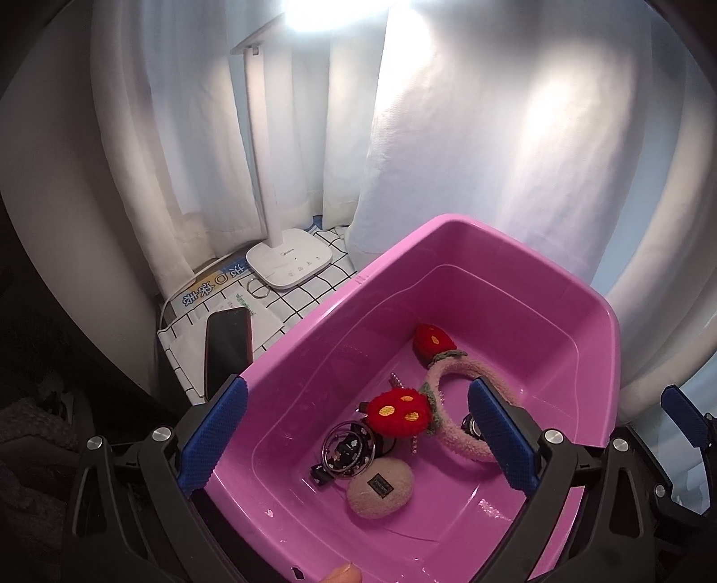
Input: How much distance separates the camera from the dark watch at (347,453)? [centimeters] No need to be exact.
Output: ~28 cm
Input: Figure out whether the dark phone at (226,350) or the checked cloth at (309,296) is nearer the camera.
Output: the dark phone
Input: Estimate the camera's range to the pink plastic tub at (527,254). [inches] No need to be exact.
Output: ~10 in
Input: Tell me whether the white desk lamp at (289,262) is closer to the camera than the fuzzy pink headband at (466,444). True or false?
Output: false
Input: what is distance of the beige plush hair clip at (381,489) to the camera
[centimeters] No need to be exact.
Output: ~23 cm
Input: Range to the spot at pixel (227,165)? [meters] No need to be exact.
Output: ~0.39 m
